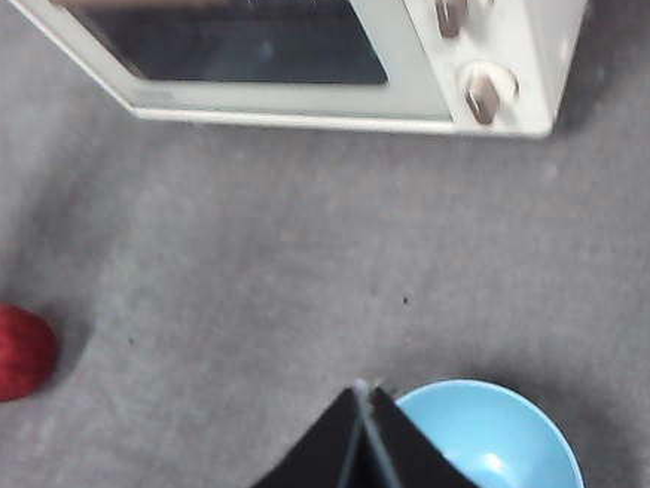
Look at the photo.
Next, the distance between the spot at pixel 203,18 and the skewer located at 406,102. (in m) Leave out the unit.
Not in this picture
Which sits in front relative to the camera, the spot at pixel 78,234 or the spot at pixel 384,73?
spot at pixel 384,73
